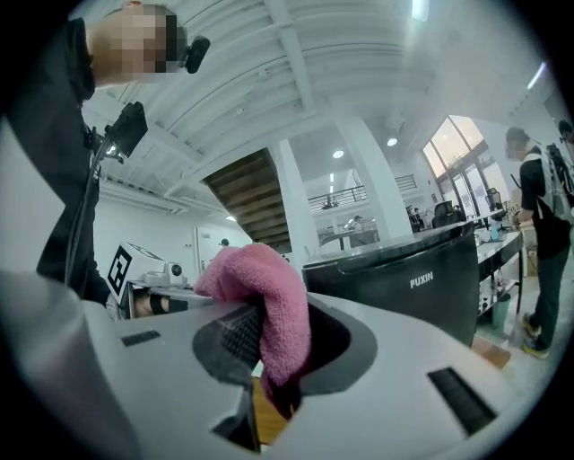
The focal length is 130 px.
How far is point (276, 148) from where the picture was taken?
1.620 meters

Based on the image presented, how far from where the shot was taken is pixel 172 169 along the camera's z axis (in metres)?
1.813

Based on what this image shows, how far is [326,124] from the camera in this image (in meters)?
1.405

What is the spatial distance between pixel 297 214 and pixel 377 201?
82.5 centimetres

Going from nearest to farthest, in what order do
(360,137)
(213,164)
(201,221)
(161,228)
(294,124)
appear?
(360,137), (294,124), (213,164), (161,228), (201,221)

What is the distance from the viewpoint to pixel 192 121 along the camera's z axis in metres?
1.208

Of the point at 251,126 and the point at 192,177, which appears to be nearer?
the point at 251,126

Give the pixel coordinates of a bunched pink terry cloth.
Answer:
(260,278)

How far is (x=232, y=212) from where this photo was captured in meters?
2.738

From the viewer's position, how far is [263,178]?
226.4 centimetres

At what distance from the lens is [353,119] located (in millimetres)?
1122

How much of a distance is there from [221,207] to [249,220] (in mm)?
1054

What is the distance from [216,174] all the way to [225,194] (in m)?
0.461

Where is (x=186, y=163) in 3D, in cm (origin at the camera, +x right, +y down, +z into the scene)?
(-161.0, -104.3, 183.6)

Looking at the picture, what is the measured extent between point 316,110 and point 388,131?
543.0cm

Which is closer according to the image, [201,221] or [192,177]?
[192,177]

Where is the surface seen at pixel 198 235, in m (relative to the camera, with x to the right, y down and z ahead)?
(-2.277, 0.226, 3.244)

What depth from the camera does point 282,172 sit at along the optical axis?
1541mm
